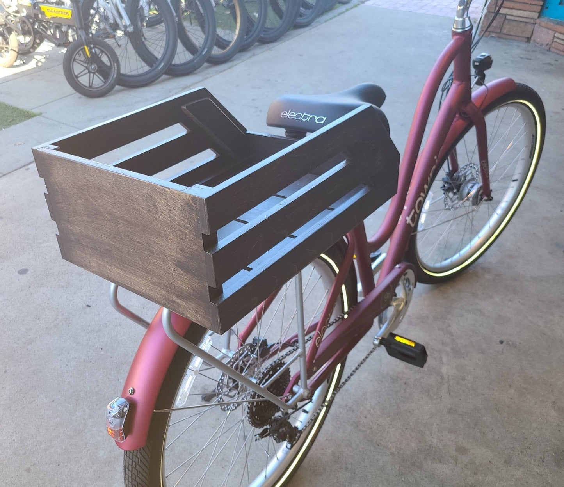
Operator: depth from camera for the down tube located at (415, 141)
Report lengths in m.
Robot: roughly 1.65 metres
Operator: I'd like the distance from the camera to the crate side panel located at (300, 163). Report lengths in m.
Robot: roughly 1.15 metres
Operator: How far is point (8, 414) from me, looking through this camera? Report lengths in m.
Robot: roughly 1.76 metres
Operator: Who's closer to the camera, point (299, 394) or point (193, 311)?
Robot: point (193, 311)
Operator: Along the viewing direction, how far away is point (188, 114)? Report lengths in m.
Robot: roughly 1.31 metres
